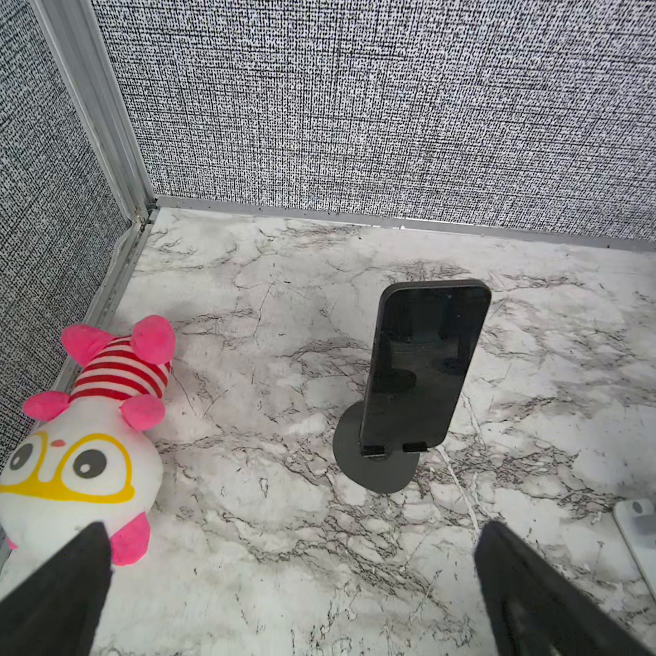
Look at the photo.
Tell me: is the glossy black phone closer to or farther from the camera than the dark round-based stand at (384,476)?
closer

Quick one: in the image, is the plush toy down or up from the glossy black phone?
down

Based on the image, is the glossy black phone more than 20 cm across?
no

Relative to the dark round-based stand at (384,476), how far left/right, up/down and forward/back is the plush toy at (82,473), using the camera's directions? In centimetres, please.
24.2 cm to the left, then 3.0 cm up, then 7.8 cm back

